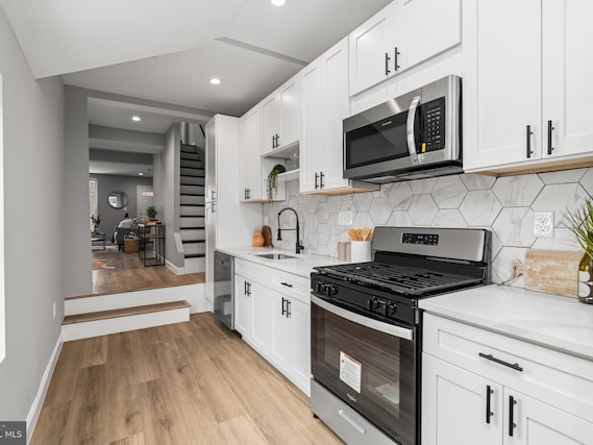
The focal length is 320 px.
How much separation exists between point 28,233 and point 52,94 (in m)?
1.56

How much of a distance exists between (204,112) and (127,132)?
251cm

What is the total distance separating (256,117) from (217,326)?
2403mm

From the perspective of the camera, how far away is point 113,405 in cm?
209

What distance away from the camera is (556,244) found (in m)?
1.46

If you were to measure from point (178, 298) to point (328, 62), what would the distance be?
3275mm

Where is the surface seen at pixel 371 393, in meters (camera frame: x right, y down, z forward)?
(0.36, 0.83, 1.55)

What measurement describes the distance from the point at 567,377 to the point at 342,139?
168cm

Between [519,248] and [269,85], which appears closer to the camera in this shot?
[519,248]

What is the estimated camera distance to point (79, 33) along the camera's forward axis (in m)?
1.74

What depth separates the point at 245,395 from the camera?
222cm

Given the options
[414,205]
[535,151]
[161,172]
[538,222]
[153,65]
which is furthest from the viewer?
[161,172]

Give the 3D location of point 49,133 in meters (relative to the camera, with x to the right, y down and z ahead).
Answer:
(-2.03, -0.73, 2.55)

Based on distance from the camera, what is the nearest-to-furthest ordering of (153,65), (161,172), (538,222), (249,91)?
(538,222), (153,65), (249,91), (161,172)

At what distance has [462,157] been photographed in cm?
154

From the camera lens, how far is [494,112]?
1381 mm

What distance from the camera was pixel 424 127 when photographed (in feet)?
5.25

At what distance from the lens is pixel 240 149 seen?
3.82 meters

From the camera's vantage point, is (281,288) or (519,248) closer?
(519,248)

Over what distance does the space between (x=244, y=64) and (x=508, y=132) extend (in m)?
2.47

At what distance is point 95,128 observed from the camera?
18.3 ft

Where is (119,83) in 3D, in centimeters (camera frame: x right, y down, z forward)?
(-197, -154, 348)

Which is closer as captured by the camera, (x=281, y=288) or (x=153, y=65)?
(x=281, y=288)
